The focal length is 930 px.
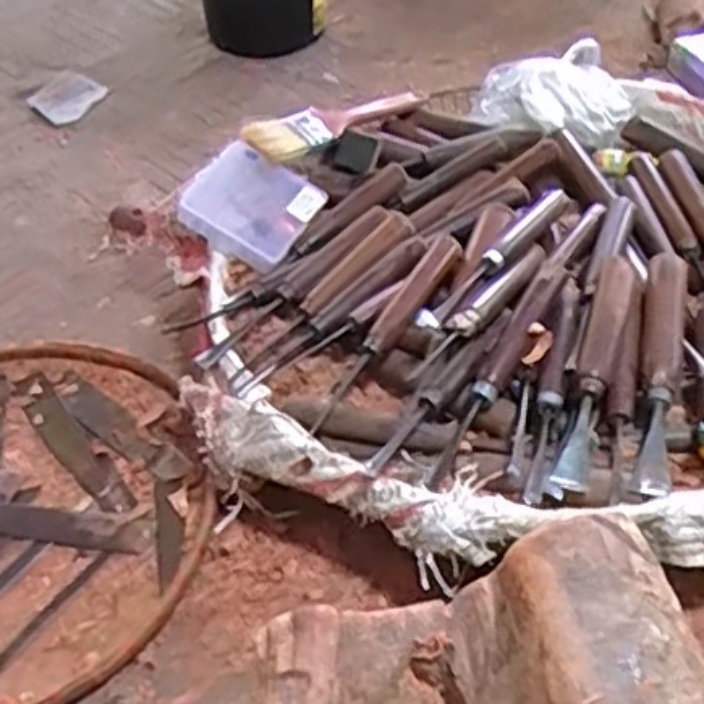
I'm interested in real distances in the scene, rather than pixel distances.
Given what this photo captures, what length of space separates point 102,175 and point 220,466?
1.465 ft

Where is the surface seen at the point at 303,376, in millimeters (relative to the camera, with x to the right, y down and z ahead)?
(-33, 16, 631)

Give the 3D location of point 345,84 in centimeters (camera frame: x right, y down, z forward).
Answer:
(-0.7, -29.6, 102.0)

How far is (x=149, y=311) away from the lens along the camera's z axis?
79.4 centimetres

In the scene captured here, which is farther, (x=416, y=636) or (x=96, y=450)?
(x=96, y=450)

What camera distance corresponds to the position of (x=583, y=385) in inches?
22.24

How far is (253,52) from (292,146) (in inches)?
13.29

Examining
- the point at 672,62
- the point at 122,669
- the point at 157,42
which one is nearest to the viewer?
the point at 122,669

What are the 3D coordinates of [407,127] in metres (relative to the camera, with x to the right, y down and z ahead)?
(0.049, -0.202, 0.827)

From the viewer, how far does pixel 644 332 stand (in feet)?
1.919

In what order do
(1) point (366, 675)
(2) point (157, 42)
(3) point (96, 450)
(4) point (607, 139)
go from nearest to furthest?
(1) point (366, 675)
(3) point (96, 450)
(4) point (607, 139)
(2) point (157, 42)

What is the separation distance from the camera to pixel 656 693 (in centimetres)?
41.5

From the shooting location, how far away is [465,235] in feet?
2.217

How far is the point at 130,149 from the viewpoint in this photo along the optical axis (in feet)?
3.170

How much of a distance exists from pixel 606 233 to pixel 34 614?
0.463 meters

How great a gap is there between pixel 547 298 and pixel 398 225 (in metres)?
0.134

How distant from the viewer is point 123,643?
0.570 meters

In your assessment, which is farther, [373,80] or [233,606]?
[373,80]

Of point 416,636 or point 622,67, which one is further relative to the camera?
point 622,67

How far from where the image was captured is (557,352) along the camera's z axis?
595 mm

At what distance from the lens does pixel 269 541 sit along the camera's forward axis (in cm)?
61.2

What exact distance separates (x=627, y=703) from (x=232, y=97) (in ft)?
2.527

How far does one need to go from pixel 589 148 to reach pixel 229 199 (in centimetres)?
30.1
